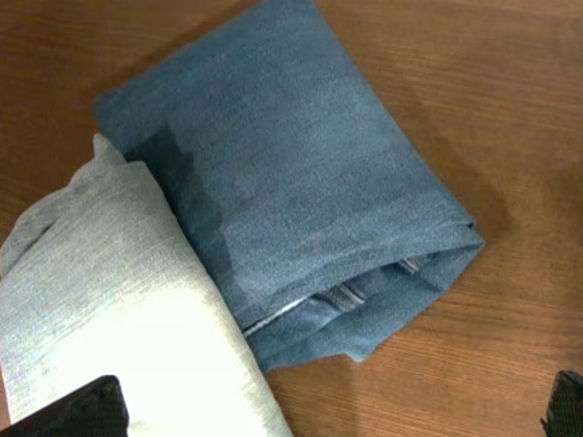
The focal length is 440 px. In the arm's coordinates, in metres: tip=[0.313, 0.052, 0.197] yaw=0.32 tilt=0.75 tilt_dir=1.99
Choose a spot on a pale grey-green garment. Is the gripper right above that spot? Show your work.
Pale grey-green garment: pixel (108, 308)
Where the gripper would land: (368, 381)
Gap right in the picture ≈ -0.146 m
Gap up in the picture ≈ 0.039 m
Picture right, in the arm's axes = (cos(yaw), sin(yaw)) = (cos(0.32), sin(0.32)) = (0.949, 0.315)
Picture up, in the arm's axes = (-sin(yaw), cos(yaw)) = (-0.315, 0.949)
Move = gap right * picture right + gap up * picture up = -0.146 * (0.949, 0.315) + 0.039 * (-0.315, 0.949) = (-0.151, -0.009) m
Goal = tip + move = (0.313, 0.052) + (-0.151, -0.009) = (0.162, 0.043) m
Distance to move = sqrt((-0.151)^2 + (-0.009)^2) = 0.151 m
Lined up (within 0.02 m)? 0.151 >= 0.02, so no
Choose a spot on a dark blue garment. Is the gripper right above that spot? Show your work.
Dark blue garment: pixel (335, 240)
Where the gripper would land: (368, 381)
Gap right in the picture ≈ -0.016 m
Gap up in the picture ≈ 0.081 m
Picture right, in the arm's axes = (cos(yaw), sin(yaw)) = (cos(0.32), sin(0.32)) = (0.949, 0.315)
Picture up, in the arm's axes = (-sin(yaw), cos(yaw)) = (-0.315, 0.949)
Move = gap right * picture right + gap up * picture up = -0.016 * (0.949, 0.315) + 0.081 * (-0.315, 0.949) = (-0.041, 0.072) m
Goal = tip + move = (0.313, 0.052) + (-0.041, 0.072) = (0.272, 0.124) m
Distance to move = sqrt((-0.041)^2 + 0.072^2) = 0.083 m
Lined up (within 0.02 m)? 0.083 >= 0.02, so no
